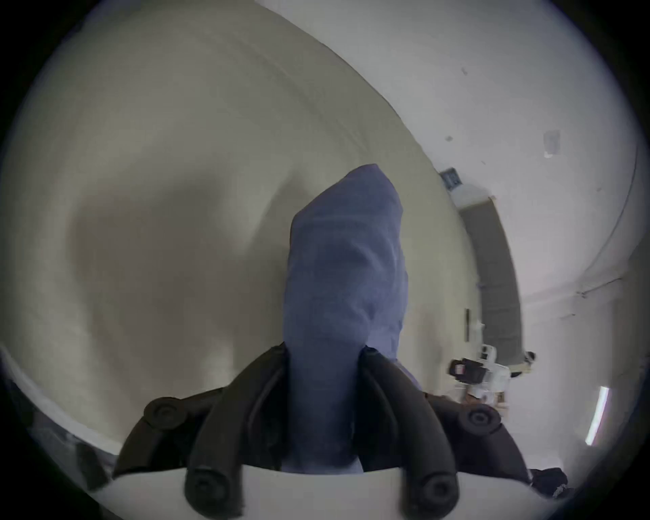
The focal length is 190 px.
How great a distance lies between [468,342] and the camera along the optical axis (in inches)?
27.49

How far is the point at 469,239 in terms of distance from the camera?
1114 millimetres

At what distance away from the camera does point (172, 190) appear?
12.0 cm

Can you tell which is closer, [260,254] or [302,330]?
[302,330]

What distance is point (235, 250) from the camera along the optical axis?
0.501 feet

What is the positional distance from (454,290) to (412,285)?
16.13 inches

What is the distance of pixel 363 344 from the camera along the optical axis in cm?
9.1

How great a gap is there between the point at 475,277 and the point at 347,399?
4.244 ft

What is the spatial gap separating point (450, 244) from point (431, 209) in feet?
0.695

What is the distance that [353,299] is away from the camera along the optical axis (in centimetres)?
9.6

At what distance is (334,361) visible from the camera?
0.082m

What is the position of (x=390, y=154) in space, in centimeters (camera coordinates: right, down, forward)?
(17.0, -27.9, 44.0)

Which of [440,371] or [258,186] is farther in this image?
[440,371]

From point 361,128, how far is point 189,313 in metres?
0.454

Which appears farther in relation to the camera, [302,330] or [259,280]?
[259,280]

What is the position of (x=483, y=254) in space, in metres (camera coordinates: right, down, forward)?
(1.058, -0.043, 1.004)

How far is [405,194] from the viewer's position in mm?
432

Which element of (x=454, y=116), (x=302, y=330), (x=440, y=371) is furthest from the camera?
(x=454, y=116)

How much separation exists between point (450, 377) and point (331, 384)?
666mm

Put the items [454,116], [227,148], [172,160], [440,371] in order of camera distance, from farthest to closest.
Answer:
[454,116]
[440,371]
[227,148]
[172,160]

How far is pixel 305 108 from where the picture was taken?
0.244m

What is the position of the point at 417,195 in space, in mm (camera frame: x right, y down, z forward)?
(276, -195, 514)
